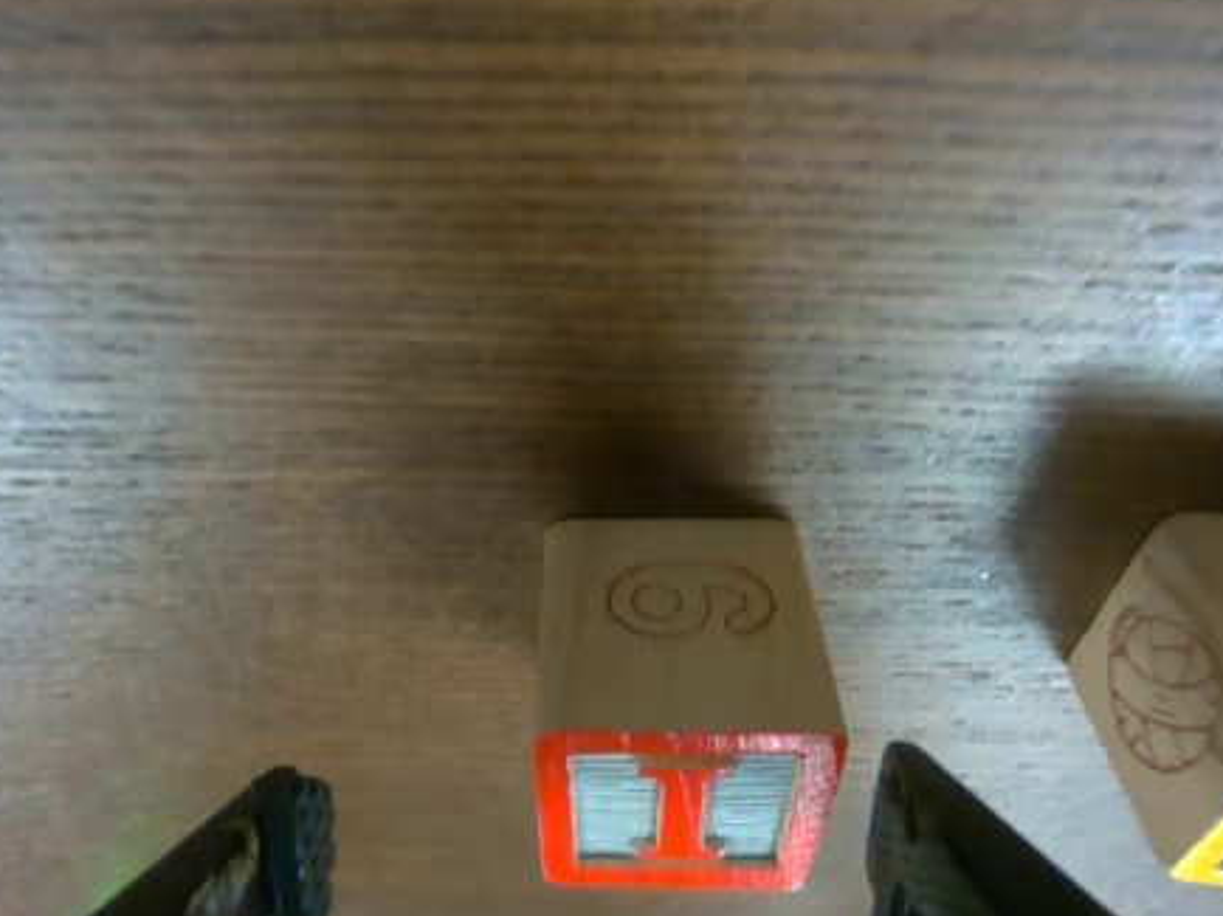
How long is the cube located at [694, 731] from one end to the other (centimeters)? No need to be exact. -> Looks like 4cm.
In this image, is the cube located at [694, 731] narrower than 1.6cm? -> no
